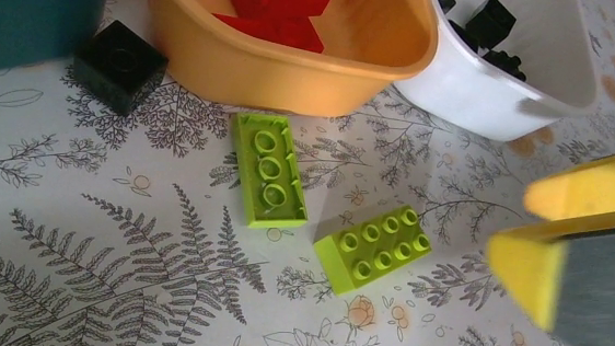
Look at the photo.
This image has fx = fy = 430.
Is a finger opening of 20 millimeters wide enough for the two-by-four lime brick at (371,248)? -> Nope
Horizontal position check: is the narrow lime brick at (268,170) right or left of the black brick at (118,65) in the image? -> Right
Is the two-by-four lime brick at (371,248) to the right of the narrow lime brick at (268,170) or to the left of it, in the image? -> Right
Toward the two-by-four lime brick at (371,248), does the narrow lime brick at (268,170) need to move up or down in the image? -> Down
